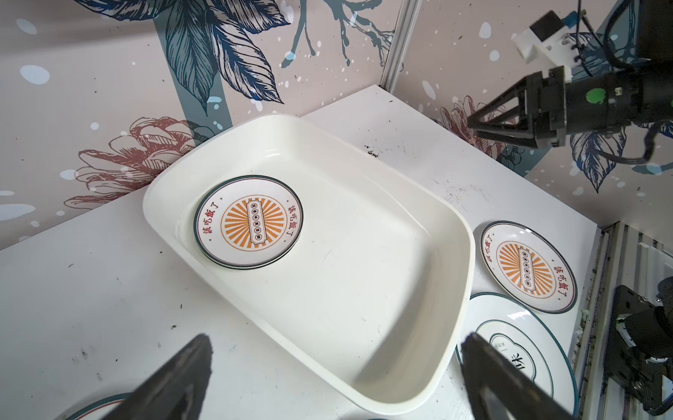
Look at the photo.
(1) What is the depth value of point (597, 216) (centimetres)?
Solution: 65.7
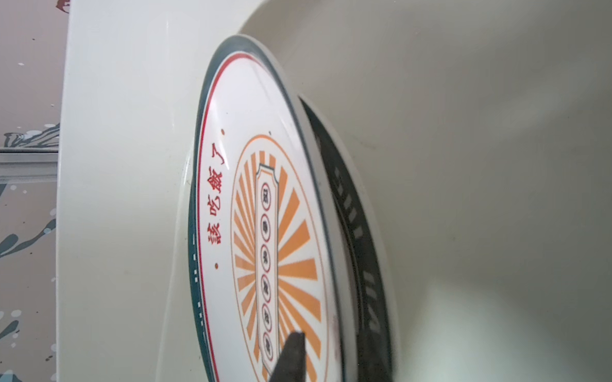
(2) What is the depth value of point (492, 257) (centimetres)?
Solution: 9.5
